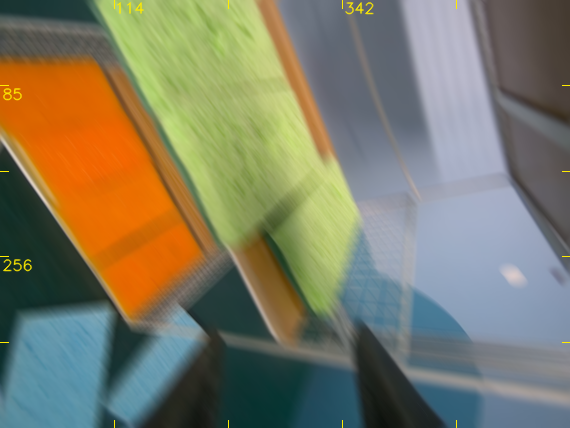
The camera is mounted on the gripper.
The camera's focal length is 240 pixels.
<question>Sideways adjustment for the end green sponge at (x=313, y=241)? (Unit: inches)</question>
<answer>Right by 1.0 inches</answer>
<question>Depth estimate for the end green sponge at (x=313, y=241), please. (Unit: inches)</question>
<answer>7.0 inches</answer>
